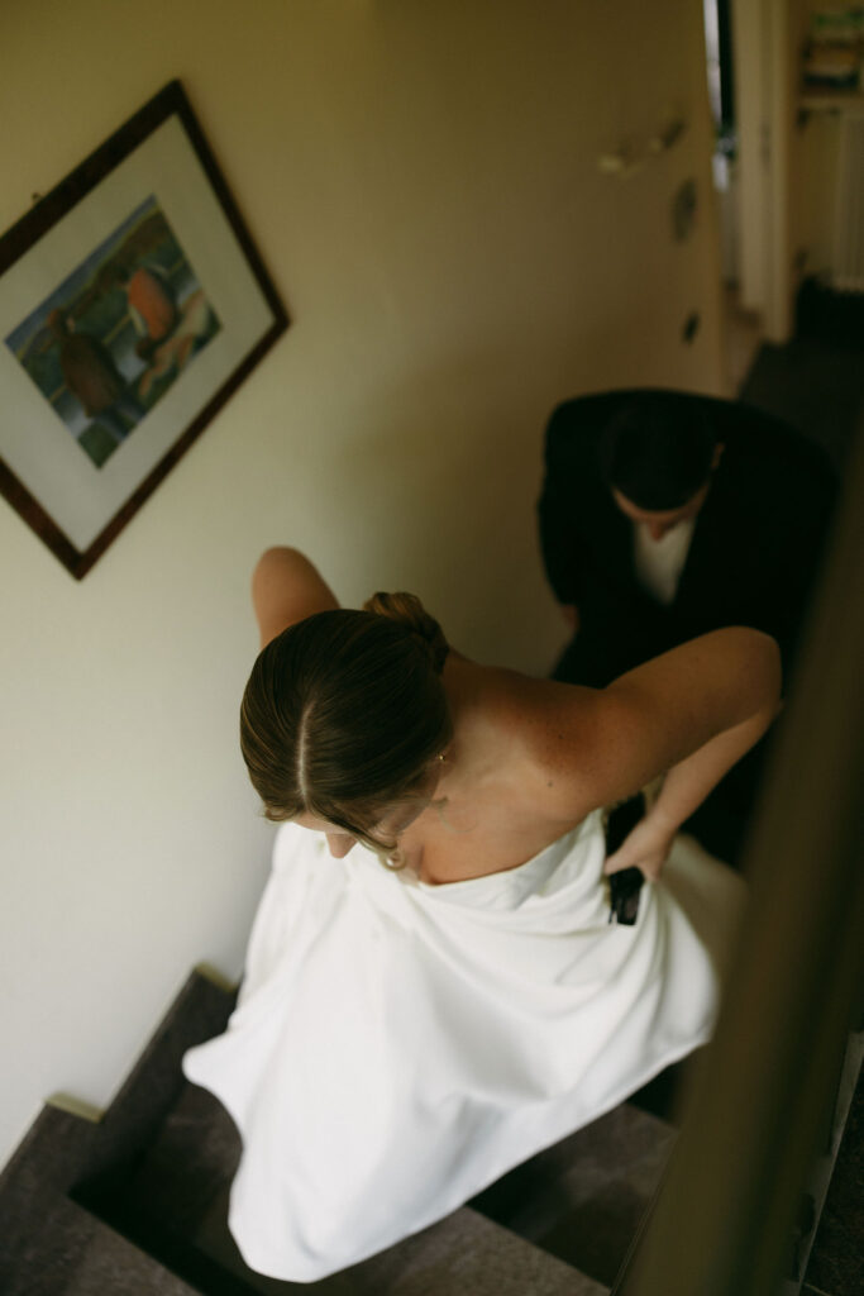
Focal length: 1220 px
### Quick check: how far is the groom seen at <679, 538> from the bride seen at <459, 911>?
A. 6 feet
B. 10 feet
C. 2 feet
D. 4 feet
C. 2 feet

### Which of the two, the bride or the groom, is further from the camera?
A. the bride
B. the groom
B. the groom

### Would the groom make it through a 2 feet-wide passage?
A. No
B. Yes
B. Yes

